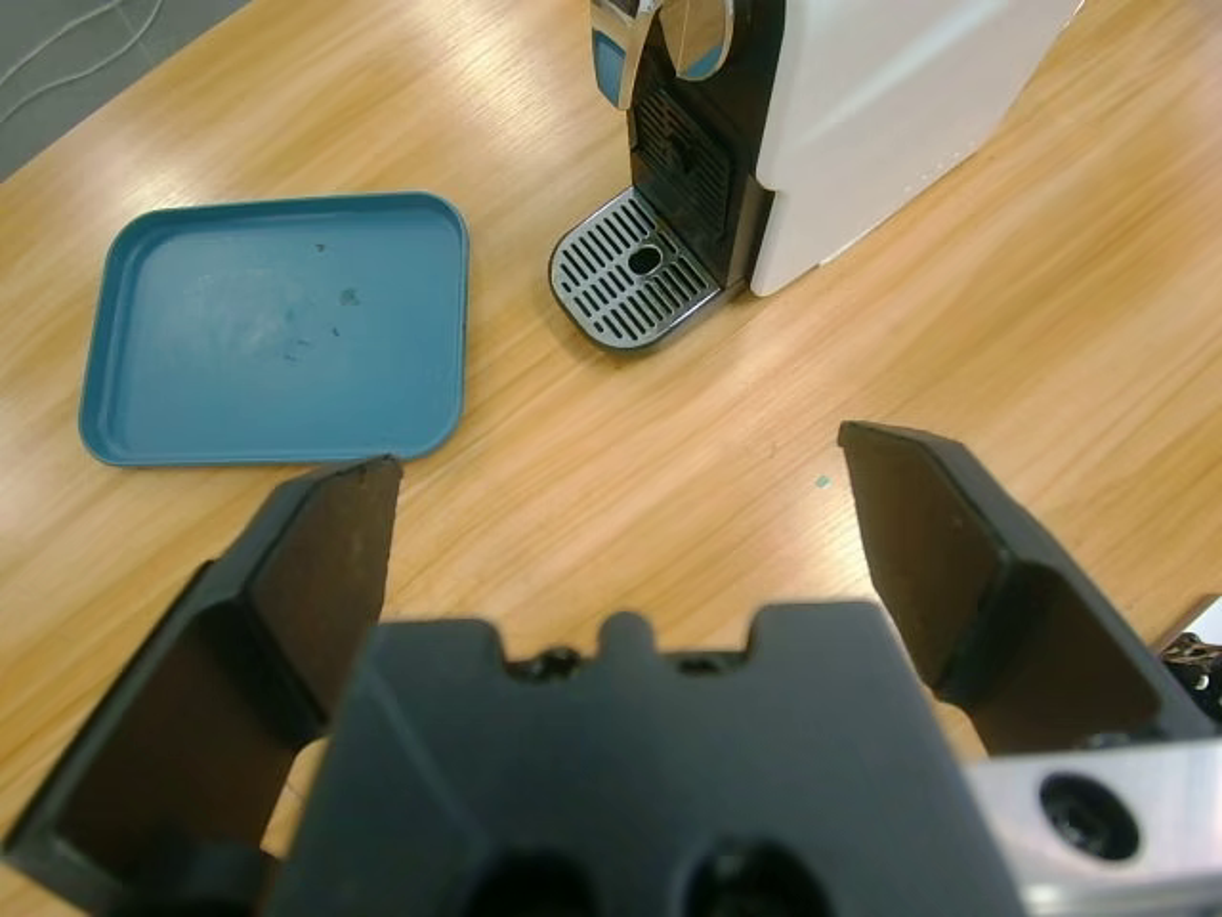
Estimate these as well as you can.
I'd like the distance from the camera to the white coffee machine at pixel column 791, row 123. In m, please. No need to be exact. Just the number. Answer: 0.20
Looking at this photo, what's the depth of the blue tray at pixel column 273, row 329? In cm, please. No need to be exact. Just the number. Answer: 35
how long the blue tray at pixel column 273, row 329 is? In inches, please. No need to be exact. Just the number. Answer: 9
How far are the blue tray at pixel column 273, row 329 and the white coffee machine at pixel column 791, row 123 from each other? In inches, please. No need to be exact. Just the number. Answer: 13
